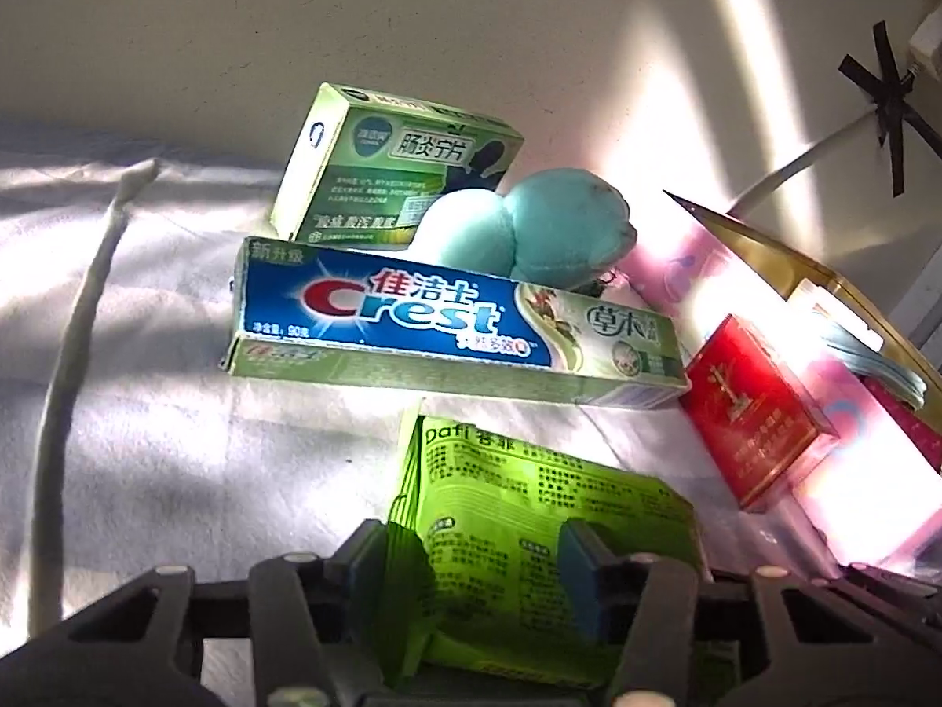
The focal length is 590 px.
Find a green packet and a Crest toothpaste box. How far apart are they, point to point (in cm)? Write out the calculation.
Green packet: pixel (474, 596), depth ≈ 13.1 cm
Crest toothpaste box: pixel (326, 316), depth ≈ 18.5 cm
Offset across the image ≈ 8.7 cm
Depth offset = 18.5 - 13.1 = 5.4 cm
Total distance = √(offset across the image² + depth offset²) = √(8.7² + 5.4²) = 10.2 cm
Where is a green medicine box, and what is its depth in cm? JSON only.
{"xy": [374, 156], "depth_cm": 25.2}
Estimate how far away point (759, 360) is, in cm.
25.5
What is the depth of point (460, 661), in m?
0.129
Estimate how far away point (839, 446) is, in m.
0.258
